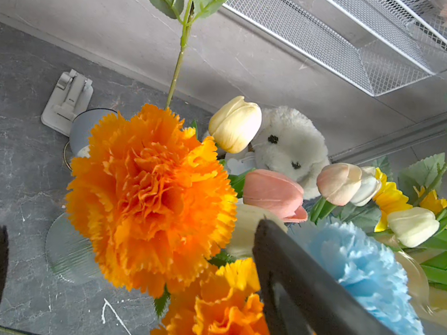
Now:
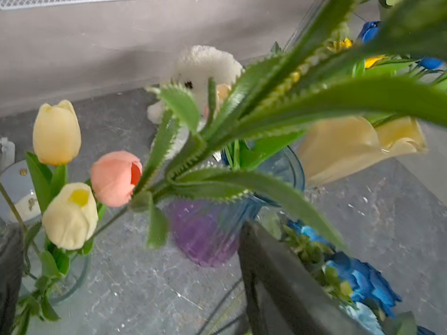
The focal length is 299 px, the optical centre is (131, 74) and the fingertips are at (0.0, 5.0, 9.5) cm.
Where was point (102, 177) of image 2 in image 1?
[267, 189]
